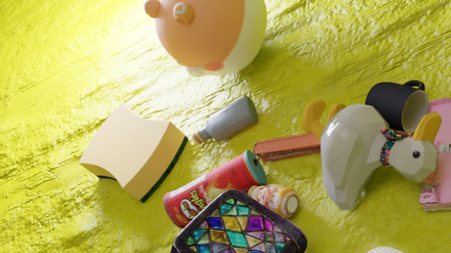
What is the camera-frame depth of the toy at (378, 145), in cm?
116.5
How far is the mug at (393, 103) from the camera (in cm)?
122.9
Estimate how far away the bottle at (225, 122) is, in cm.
148.5
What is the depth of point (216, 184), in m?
1.319
